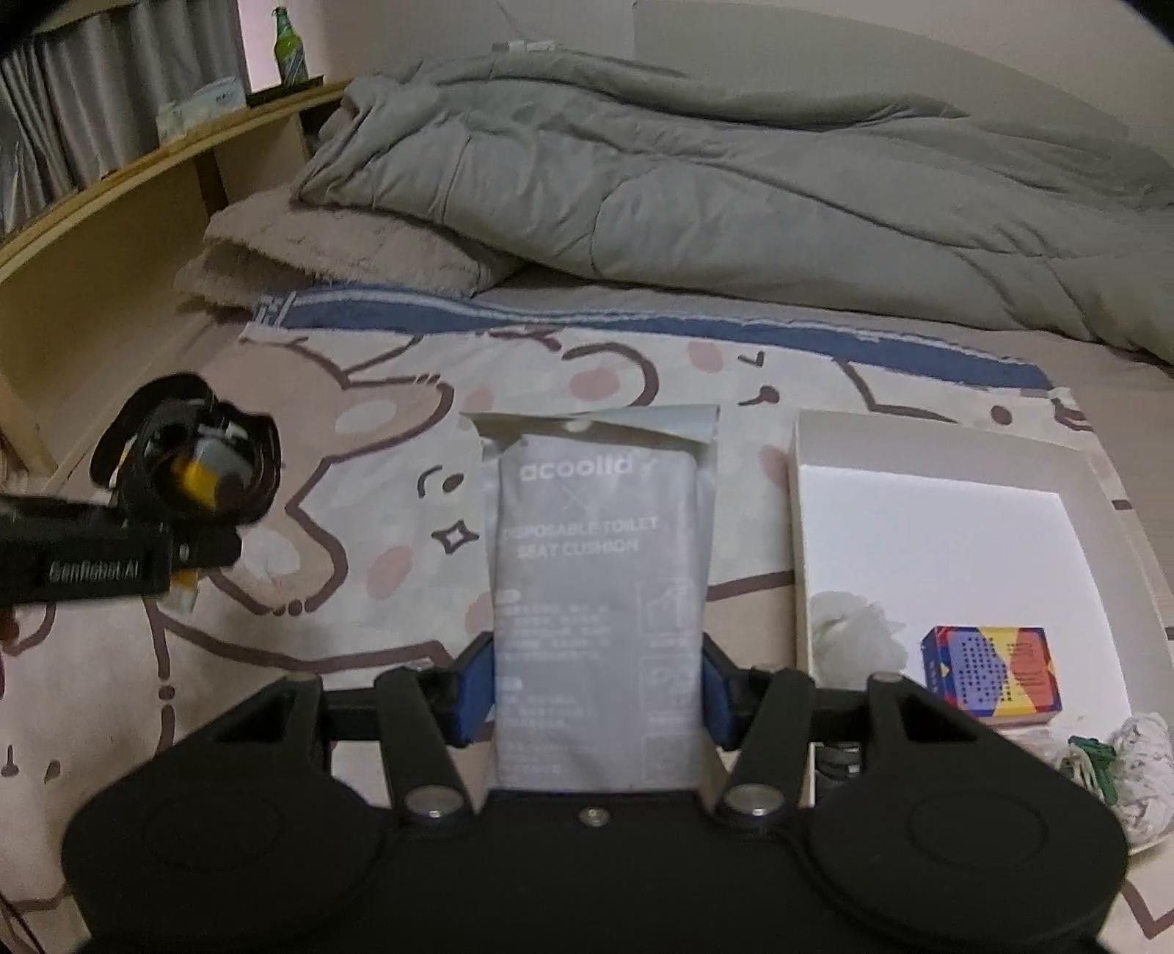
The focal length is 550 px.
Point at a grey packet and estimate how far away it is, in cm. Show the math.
Pixel: (596, 505)
Endpoints: (494, 604), (703, 596)
Size in pixels = sqrt((703 - 494)^2 + (604 - 596)^2) = 209 px
Real size: about 4.9 cm
Depth = focal length * real size / size in pixels = 550 * 4.9 / 209 = 12.9 cm
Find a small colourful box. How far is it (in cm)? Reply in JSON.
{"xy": [996, 674], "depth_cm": 24.4}
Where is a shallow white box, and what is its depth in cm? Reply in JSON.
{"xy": [947, 525], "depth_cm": 34.7}
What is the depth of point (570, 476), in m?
0.131
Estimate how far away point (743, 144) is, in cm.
61.6
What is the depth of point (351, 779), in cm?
24.9
